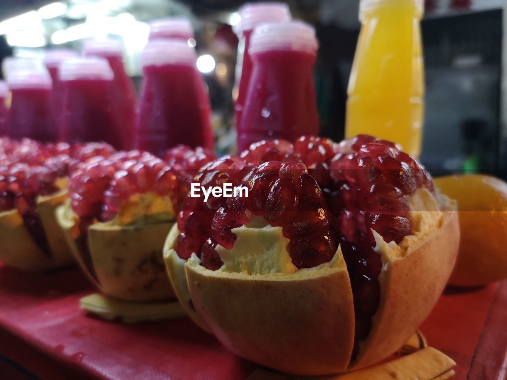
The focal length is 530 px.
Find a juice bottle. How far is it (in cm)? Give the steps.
Position in the image: (280, 85)
Edge pixels: (271, 139), (291, 21)
Apparent size = sqrt((291 - 271)^2 + (139 - 21)^2) = 120 px
Physical size: about 6.8 cm
Distance from the camera = focal length * physical size / apparent size = 530 * 6.8 / 120 = 30.0 cm
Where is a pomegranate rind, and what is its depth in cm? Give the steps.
Position in the image: (280, 315)
Edge pixels: (190, 294), (353, 333)
Apparent size = sqrt((353 - 190)^2 + (333 - 294)^2) = 168 px
Physical size: about 5.6 cm
Distance from the camera = focal length * physical size / apparent size = 530 * 5.6 / 168 = 17.7 cm
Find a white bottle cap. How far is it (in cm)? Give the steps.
Position in the image: (284, 37)
Edge pixels: (251, 39), (315, 37)
Apparent size = sqrt((315 - 251)^2 + (39 - 37)^2) = 64 px
Physical size: about 3.6 cm
Distance from the camera = focal length * physical size / apparent size = 530 * 3.6 / 64 = 29.8 cm
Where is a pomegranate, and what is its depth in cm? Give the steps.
Position in the image: (326, 244)
Edge pixels: (170, 273), (458, 232)
Apparent size = sqrt((458 - 170)^2 + (273 - 232)^2) = 291 px
Physical size: about 10.1 cm
Distance from the camera = focal length * physical size / apparent size = 530 * 10.1 / 291 = 18.4 cm
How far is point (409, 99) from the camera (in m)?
0.304
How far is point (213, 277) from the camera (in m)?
0.180
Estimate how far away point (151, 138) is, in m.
0.361
